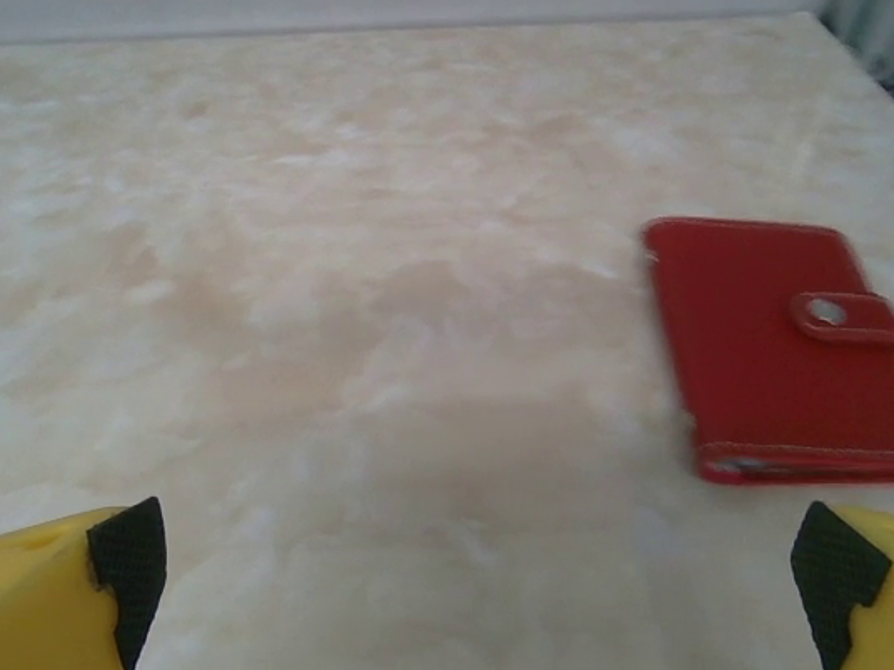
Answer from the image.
### What direction, left or right, puts the gripper in line with the card holder at pixel (783, 352)?
right

### How far in the gripper's pointing direction does the card holder at pixel (783, 352) lie beyond the fingertips, in centimeters?
roughly 11.9 cm

